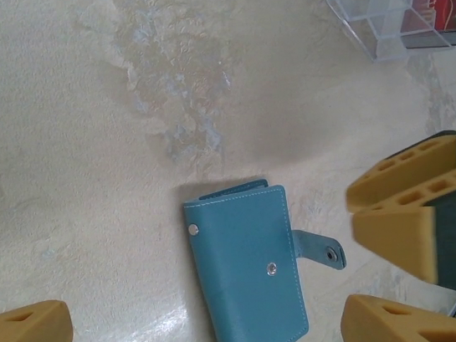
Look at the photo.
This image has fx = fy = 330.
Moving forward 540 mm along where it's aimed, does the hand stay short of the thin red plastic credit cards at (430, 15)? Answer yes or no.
no
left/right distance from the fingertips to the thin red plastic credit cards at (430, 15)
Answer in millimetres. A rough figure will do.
211 mm to the right
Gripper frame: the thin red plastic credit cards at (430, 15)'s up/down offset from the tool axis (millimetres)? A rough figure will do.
88 mm up
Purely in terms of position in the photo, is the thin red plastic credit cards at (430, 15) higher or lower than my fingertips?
higher
